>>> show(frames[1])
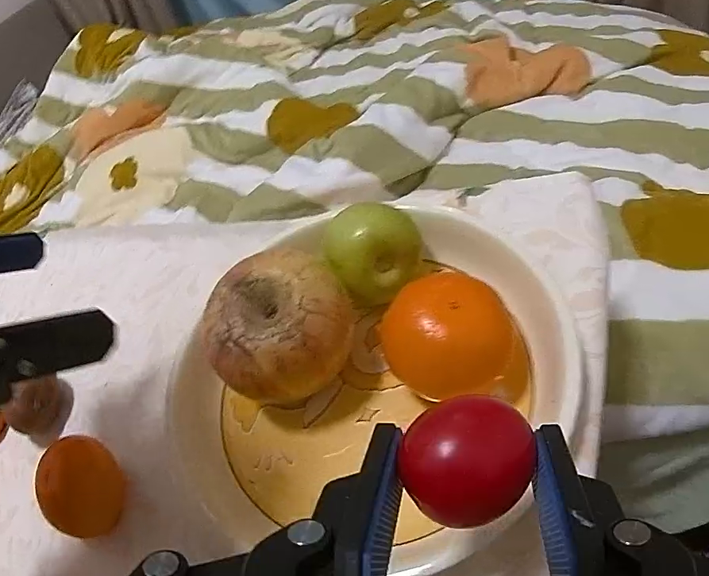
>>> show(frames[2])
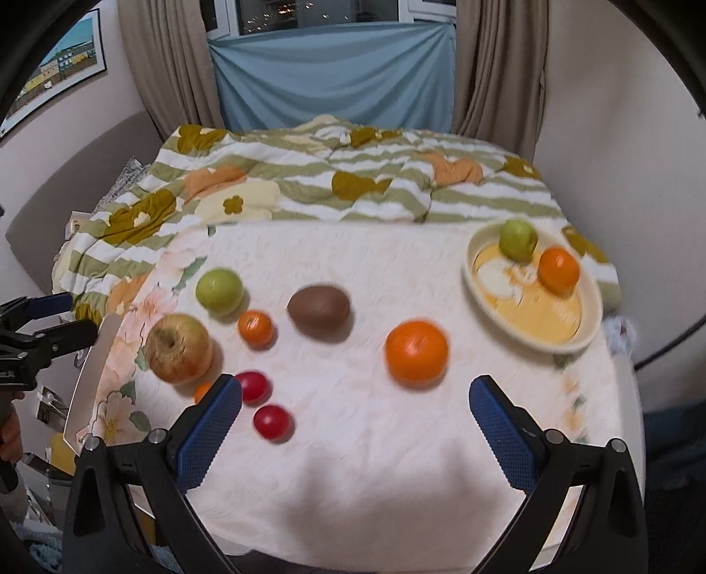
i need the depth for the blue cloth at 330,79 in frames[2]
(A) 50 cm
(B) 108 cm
(B) 108 cm
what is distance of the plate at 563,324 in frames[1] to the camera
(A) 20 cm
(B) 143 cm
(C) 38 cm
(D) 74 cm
(A) 20 cm
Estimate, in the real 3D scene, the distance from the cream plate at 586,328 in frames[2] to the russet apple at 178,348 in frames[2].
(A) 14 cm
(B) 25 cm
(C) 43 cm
(C) 43 cm
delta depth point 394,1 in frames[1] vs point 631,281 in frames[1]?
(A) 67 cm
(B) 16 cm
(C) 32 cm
(A) 67 cm
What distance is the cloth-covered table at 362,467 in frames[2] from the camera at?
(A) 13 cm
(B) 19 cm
(B) 19 cm
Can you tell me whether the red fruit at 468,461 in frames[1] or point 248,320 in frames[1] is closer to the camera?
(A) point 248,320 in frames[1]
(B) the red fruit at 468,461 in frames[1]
(B) the red fruit at 468,461 in frames[1]
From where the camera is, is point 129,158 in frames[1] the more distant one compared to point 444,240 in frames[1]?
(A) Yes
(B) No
(A) Yes
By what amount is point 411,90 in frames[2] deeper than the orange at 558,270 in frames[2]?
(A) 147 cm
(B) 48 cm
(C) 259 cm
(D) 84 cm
(D) 84 cm
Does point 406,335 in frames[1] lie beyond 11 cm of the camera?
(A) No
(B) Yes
(B) Yes
